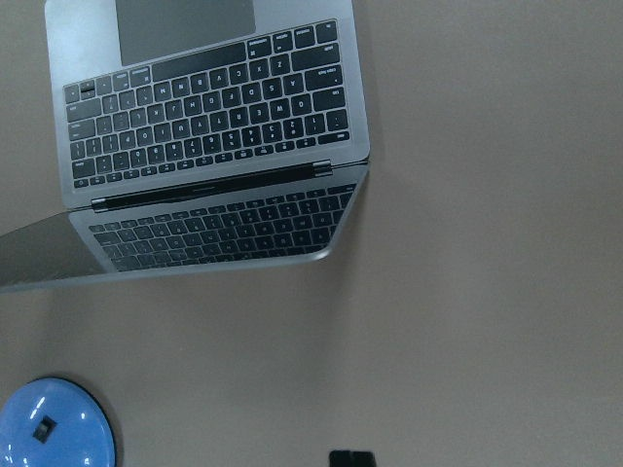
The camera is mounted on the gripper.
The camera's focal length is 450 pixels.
Input: So which is further, the point at <586, 225> or the point at <168, 66>?
Output: The point at <168, 66> is the more distant one.
Input: Estimate depth: the point at <288, 348>.
Output: Roughly 39.0 cm.
Input: Find the depth of the point at <494, 284>.
Output: Maybe 34.8 cm.
Input: How much distance separates the camera from the point at <384, 53>?
Output: I'd say 36.8 cm.
Input: Can you estimate how far the point at <532, 229> is from the point at <288, 348>?
Output: About 22.0 cm, straight-line.
Input: Estimate depth: the point at <275, 82>.
Output: 38.2 cm from the camera.
